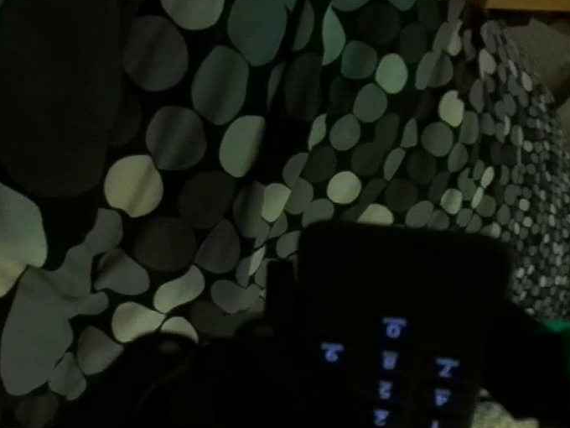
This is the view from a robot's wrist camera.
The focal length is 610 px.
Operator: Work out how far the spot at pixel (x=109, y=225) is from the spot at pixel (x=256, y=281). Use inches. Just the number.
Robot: 5.5
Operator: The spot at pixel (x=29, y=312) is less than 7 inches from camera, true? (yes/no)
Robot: no
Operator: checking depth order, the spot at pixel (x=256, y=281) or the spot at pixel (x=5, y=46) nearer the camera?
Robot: spot at pixel (x=5, y=46)
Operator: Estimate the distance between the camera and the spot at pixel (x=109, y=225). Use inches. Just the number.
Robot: 16.2
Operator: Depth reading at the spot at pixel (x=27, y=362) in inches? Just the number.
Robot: 14.1
